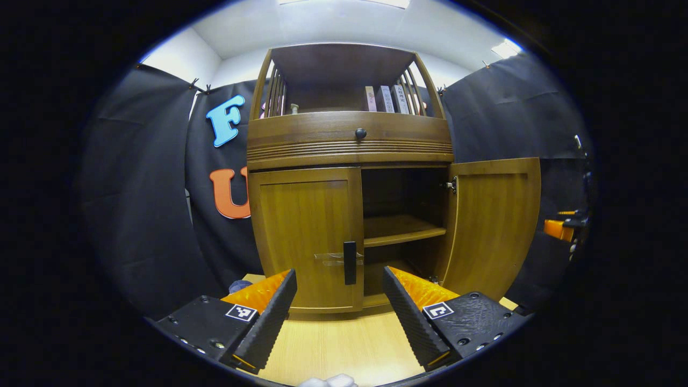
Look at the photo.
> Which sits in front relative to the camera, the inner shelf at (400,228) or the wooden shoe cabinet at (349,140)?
wooden shoe cabinet
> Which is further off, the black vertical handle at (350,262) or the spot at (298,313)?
spot at (298,313)
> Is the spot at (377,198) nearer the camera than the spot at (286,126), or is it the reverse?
spot at (286,126)
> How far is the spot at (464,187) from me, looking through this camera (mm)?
345
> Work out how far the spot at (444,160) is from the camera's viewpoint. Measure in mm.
387
